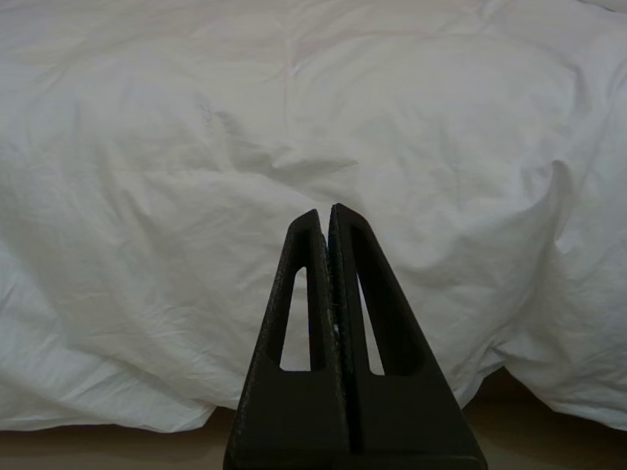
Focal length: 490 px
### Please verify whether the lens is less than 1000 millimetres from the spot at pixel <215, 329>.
Yes.

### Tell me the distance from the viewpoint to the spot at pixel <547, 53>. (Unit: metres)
I'd estimate 0.603 metres.

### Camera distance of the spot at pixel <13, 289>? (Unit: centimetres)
Around 55.2 centimetres.

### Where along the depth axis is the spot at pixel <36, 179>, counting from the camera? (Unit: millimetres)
About 518 millimetres.

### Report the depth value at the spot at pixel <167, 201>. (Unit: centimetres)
Looks like 51.8 centimetres.

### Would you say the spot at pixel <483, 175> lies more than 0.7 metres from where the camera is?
No.

